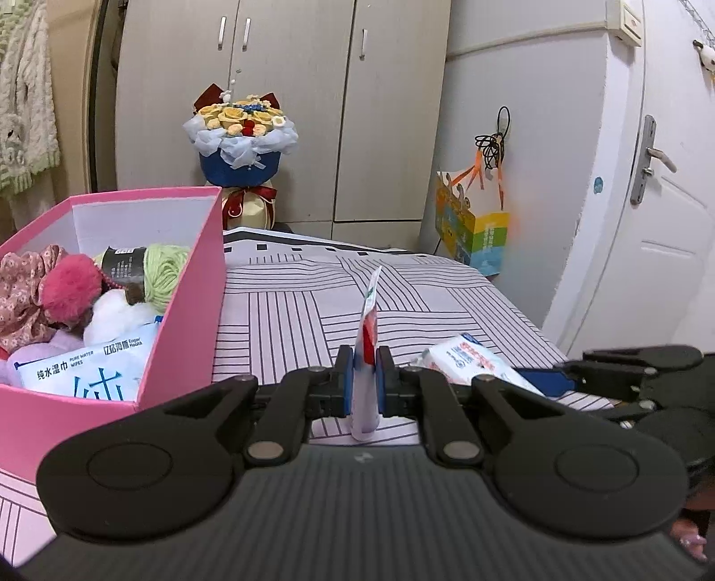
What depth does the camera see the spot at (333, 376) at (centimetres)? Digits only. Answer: 11.8
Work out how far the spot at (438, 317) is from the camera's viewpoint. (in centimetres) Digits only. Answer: 37.4
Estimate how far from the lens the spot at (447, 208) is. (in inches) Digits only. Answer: 34.6
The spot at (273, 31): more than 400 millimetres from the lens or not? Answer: Yes
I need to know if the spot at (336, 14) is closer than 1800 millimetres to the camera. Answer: Yes
